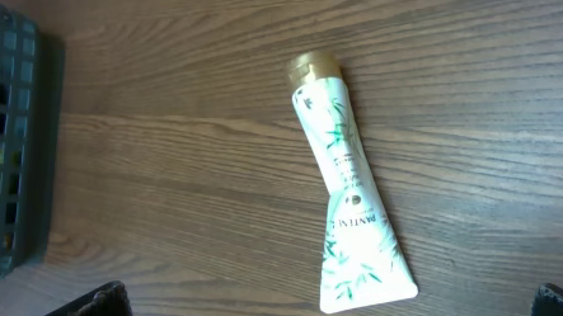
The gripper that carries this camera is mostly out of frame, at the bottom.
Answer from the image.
Query: I need to line up with the white tube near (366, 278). How far sideways?
Result: The sideways correction needed to align the end effector with the white tube is 2.9 cm right.
Query: how far ahead of the gripper tips is the white tube along its axis
Result: Along where the gripper points, the separation between its tips and the white tube is 17.9 cm.
